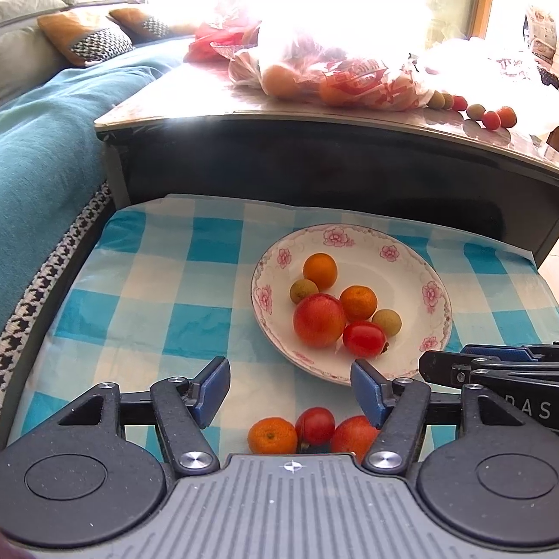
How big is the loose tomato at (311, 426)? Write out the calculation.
Real size ≈ 2.8 cm
Edges: (296, 430), (335, 422)
Apparent size = √((335 − 296)² + (430 − 422)²) = 40 px
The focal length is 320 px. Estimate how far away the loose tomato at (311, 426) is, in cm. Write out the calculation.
Distance = focal length × real size / apparent size = 320 × 2.8 / 40 = 22.4 cm
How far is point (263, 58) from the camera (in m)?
0.257
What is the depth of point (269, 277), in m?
0.297
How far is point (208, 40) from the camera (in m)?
0.499
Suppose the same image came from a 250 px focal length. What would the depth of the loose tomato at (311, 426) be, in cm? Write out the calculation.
Distance = focal length × real size / apparent size = 250 × 2.8 / 40 = 17.5 cm
